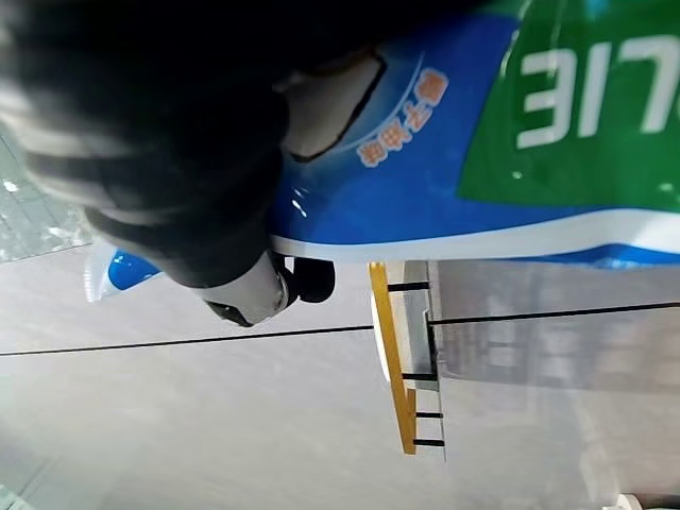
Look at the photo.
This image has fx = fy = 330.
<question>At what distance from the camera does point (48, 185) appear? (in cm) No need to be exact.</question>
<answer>The estimated depth of point (48, 185) from the camera is 6 cm.</answer>
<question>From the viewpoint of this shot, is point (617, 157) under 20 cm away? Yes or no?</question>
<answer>Yes</answer>
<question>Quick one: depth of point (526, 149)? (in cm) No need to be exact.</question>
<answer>The distance from the camera to point (526, 149) is 8 cm.</answer>
